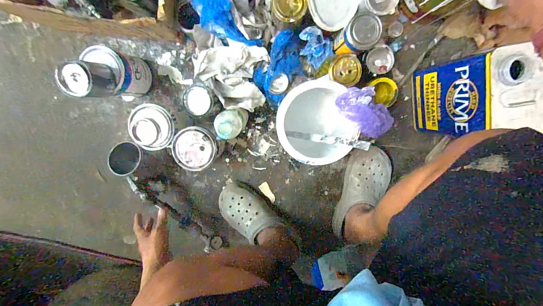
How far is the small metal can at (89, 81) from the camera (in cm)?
49.9
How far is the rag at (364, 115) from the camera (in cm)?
45.1
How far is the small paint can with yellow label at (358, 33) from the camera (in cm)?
55.3
